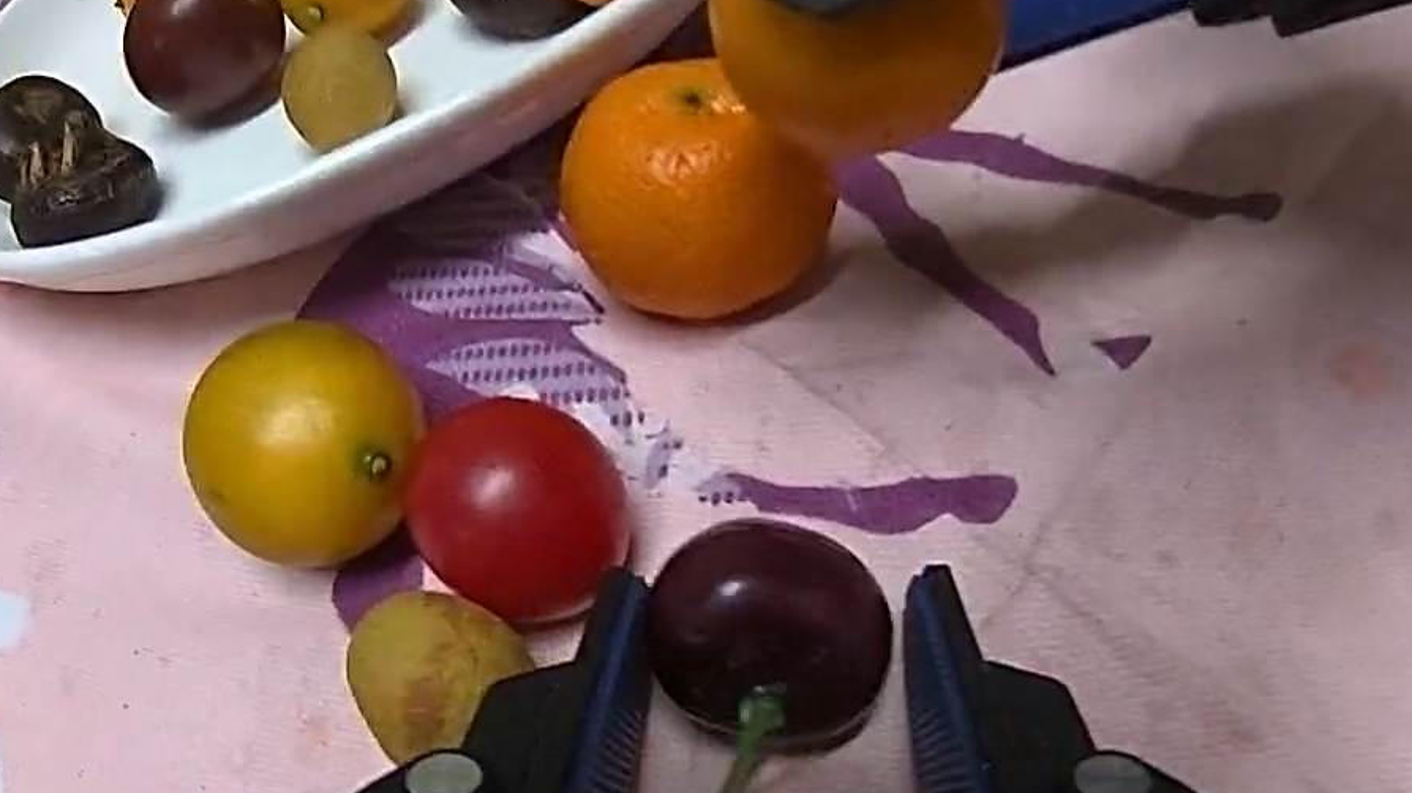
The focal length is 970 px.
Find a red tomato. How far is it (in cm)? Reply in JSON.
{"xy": [520, 506], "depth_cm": 12.0}
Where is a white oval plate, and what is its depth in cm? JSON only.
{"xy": [431, 120], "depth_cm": 14.9}
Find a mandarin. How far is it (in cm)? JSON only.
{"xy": [694, 190], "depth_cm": 14.3}
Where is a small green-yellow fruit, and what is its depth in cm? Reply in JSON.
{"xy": [433, 672], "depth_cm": 10.8}
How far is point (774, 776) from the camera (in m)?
0.12
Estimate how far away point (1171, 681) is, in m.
0.12
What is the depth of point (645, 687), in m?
0.12
